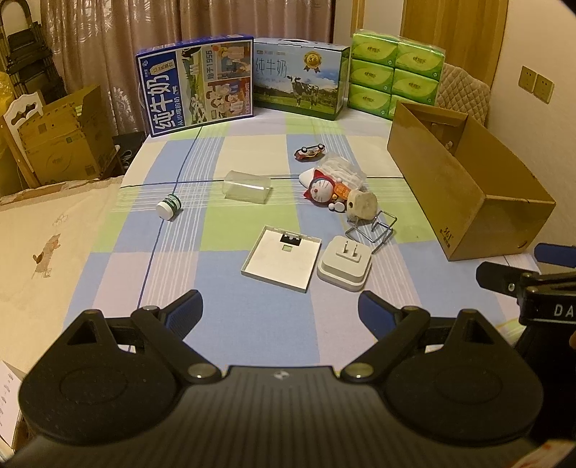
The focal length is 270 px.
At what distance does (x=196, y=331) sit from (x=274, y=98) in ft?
2.09

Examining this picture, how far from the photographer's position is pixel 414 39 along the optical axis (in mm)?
646

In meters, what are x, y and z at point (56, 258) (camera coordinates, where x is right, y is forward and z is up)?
(-0.745, 0.656, -0.100)

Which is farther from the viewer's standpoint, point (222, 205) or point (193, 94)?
point (193, 94)

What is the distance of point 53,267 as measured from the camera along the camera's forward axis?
629mm

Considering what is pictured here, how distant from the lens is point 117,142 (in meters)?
1.45

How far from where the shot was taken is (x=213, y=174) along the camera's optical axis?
498 millimetres

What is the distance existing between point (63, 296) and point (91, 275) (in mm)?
435

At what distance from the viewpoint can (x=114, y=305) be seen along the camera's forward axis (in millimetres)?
295

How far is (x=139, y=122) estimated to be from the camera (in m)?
1.53

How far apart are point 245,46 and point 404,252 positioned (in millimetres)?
561

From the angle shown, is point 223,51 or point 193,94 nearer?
point 223,51

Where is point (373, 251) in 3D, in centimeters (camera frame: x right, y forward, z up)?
(13.3, 36.8, -3.4)

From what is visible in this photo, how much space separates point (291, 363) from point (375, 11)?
116.6 centimetres

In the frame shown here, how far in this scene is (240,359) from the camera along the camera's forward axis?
264 millimetres

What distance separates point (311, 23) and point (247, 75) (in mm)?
1105

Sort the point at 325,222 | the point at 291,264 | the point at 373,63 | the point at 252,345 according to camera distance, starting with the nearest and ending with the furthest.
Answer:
the point at 252,345 < the point at 291,264 < the point at 325,222 < the point at 373,63

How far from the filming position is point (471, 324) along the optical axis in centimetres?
7.4

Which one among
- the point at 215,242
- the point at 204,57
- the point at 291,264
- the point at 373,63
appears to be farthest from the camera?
the point at 373,63

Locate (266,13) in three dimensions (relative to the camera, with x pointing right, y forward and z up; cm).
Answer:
(-8.3, 115.8, 121.7)

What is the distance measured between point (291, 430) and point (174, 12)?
171.0 centimetres

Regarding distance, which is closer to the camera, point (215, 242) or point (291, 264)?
point (291, 264)

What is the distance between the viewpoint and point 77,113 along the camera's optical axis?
2.652ft
